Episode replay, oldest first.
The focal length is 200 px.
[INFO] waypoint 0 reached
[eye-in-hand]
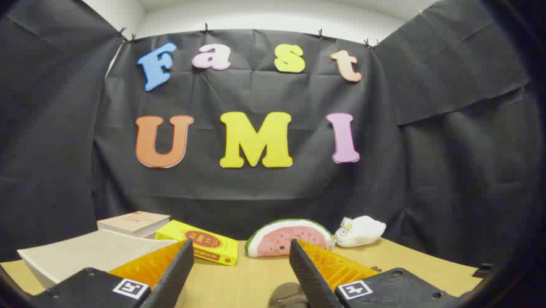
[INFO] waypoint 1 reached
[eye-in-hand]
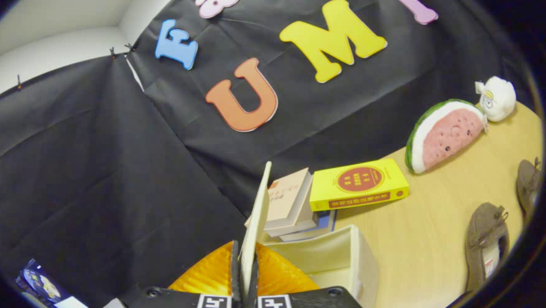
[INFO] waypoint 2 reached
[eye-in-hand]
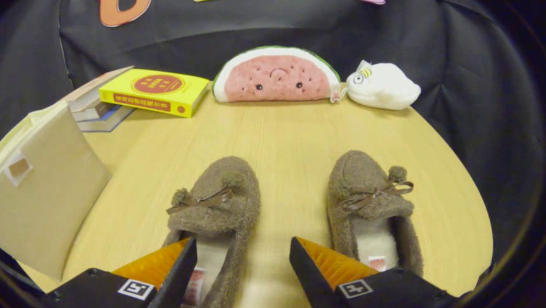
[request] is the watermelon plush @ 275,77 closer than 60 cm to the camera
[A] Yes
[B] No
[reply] A
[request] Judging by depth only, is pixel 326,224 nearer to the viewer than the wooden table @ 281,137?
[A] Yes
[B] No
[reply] A
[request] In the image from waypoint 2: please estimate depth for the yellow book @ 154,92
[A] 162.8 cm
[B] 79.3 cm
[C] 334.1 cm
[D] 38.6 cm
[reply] D
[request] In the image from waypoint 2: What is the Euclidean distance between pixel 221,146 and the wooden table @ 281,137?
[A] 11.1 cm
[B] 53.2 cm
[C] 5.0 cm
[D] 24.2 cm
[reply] A
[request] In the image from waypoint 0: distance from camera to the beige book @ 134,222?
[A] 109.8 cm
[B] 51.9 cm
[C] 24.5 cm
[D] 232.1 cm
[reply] B
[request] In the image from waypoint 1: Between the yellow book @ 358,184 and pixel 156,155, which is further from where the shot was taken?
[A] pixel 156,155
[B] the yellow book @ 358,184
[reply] A
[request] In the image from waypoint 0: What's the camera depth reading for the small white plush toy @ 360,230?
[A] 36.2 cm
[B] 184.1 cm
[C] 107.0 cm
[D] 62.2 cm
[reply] D
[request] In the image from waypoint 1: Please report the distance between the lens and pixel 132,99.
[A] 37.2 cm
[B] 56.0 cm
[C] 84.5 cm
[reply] C
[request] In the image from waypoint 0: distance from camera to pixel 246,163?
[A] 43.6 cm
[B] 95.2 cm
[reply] B
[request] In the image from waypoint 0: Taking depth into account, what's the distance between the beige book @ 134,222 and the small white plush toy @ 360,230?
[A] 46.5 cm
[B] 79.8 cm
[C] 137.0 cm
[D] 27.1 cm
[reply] B
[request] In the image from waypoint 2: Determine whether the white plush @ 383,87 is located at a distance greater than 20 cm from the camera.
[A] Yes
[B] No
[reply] A
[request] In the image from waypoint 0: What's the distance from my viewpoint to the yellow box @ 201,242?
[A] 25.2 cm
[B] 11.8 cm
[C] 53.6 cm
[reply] C
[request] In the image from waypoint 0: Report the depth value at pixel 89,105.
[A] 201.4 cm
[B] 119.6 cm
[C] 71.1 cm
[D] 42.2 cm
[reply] C
